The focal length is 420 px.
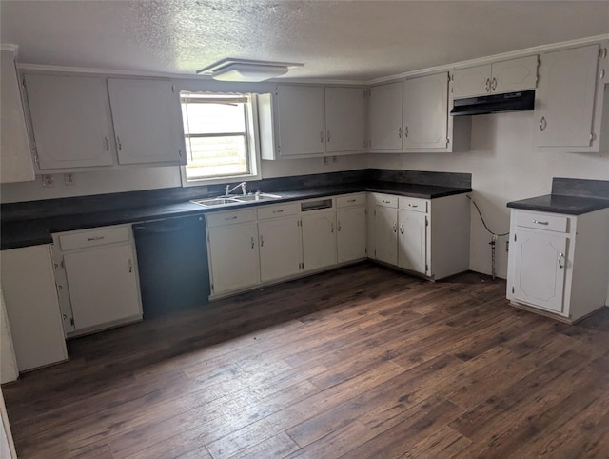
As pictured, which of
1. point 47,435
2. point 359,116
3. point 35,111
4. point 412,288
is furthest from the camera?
point 359,116

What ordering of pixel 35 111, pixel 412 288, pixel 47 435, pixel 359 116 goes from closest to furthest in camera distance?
pixel 47 435
pixel 35 111
pixel 412 288
pixel 359 116

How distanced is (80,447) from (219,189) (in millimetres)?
2856

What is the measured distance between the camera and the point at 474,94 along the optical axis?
4.02 meters

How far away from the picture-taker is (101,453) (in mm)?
2188

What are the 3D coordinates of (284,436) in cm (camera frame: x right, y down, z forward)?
(-11, 110, 224)

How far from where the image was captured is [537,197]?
3781 mm

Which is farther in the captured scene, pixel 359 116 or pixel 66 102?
pixel 359 116

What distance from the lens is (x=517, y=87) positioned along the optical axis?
369cm

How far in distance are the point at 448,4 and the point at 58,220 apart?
3374 mm

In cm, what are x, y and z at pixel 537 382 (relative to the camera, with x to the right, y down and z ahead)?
(145, 95, 262)

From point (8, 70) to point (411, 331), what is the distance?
341 centimetres

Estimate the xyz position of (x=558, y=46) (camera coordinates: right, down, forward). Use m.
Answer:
(2.03, -1.47, 3.37)

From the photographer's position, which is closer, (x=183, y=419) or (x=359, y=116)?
(x=183, y=419)

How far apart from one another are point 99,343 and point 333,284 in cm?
230

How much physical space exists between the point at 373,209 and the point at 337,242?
579 millimetres

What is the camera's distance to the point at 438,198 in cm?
429

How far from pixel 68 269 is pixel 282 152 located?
2437mm

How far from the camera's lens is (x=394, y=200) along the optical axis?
15.3ft

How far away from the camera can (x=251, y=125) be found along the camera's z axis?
15.5ft

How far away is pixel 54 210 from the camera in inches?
148

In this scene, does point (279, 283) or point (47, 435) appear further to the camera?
point (279, 283)

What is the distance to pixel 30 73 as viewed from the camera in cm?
331
